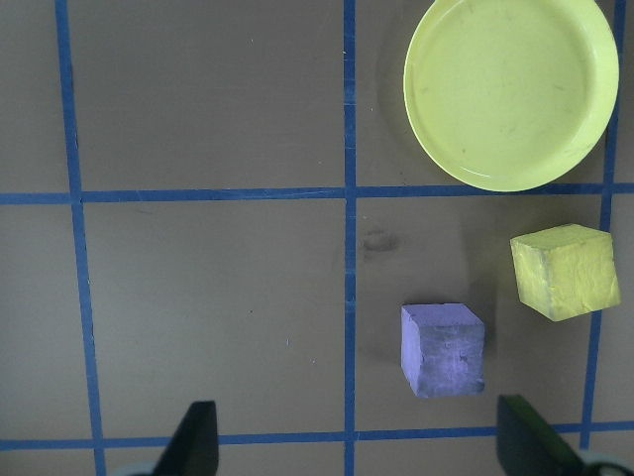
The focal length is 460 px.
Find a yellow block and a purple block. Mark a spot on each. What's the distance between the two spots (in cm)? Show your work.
Yellow block: pixel (566, 271), depth ~ 36.9 cm
Purple block: pixel (444, 348), depth ~ 37.7 cm
Difference in the image plane ~ 11.6 cm
Depth difference = 37.7 - 36.9 = 0.8 cm
Total distance = sqrt(difference in the image plane**2 + depth difference**2) = sqrt(11.6**2 + 0.8**2) = 11.6 cm
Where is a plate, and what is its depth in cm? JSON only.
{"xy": [508, 90], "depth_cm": 40.1}
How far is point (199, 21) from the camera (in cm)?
38.5
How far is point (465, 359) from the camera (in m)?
0.379
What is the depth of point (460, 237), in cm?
42.2
